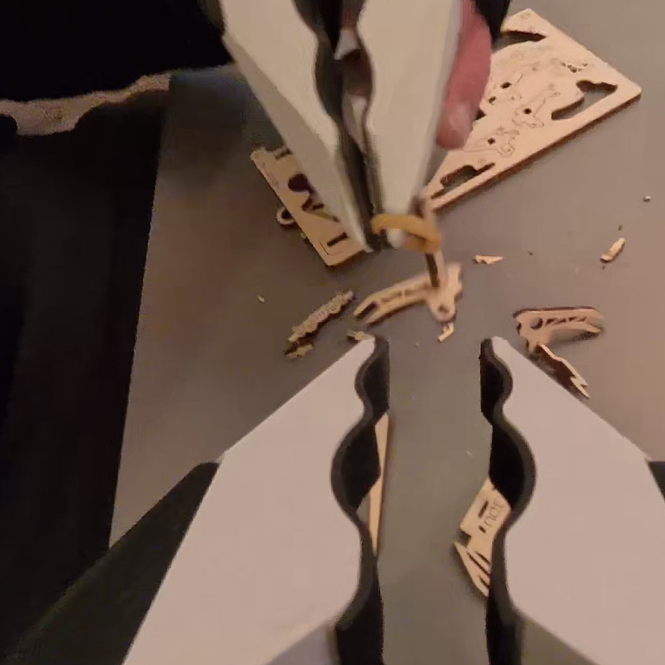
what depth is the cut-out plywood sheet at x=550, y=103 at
~11.1in.
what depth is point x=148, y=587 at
~2.9in.
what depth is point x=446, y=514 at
~7.5in.
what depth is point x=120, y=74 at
~14.1in.
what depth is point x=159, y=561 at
~3.1in.
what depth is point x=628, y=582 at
~2.6in.
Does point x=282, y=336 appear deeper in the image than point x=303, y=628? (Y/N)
Y.
